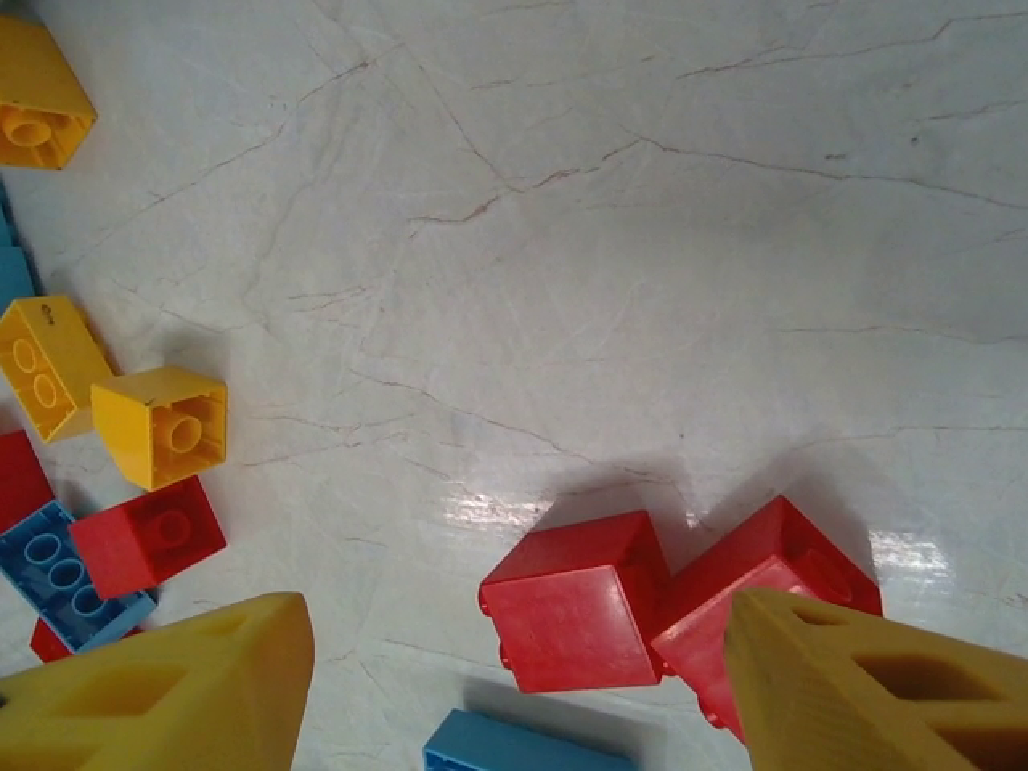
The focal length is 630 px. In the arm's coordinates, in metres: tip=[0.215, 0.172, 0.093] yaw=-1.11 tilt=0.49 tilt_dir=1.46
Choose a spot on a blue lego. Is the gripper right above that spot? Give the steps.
Blue lego: pixel (40, 562)
Going straight down, the gripper lands at: (643, 461)
Error right in the picture ≈ -0.245 m
Error up in the picture ≈ -0.069 m
Picture right, in the arm's axes = (cos(yaw), sin(yaw)) = (cos(-1.11), sin(-1.11)) = (0.445, -0.896)
Picture up, in the arm's axes = (-sin(yaw), cos(yaw)) = (0.896, 0.445)
Move = error right · picture right + error up · picture up = -0.245 · (0.445, -0.896) + (-0.069) · (0.896, 0.445) = (-0.171, 0.189) m
New position = tip + move = (0.215, 0.172) + (-0.171, 0.189) = (0.044, 0.361) m
Distance to move = √((-0.171)² + 0.189²) = 0.255 m
Lined up (within 0.02 m)? 0.255 ≥ 0.02, so no
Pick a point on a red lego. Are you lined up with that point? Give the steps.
Red lego: pixel (569, 601)
Going straight down, the gripper lands at: (643, 461)
Error right in the picture ≈ -0.010 m
Error up in the picture ≈ -0.026 m
Picture right, in the arm's axes = (cos(yaw), sin(yaw)) = (cos(-1.11), sin(-1.11)) = (0.445, -0.896)
Picture up, in the arm's axes = (-sin(yaw), cos(yaw)) = (0.896, 0.445)
Move = error right · picture right + error up · picture up = -0.010 · (0.445, -0.896) + (-0.026) · (0.896, 0.445) = (-0.028, -0.003) m
New position = tip + move = (0.215, 0.172) + (-0.028, -0.003) = (0.187, 0.169) m
Distance to move = √((-0.028)² + (-0.003)²) = 0.028 m
Lined up (within 0.02 m)? 0.028 ≥ 0.02, so no
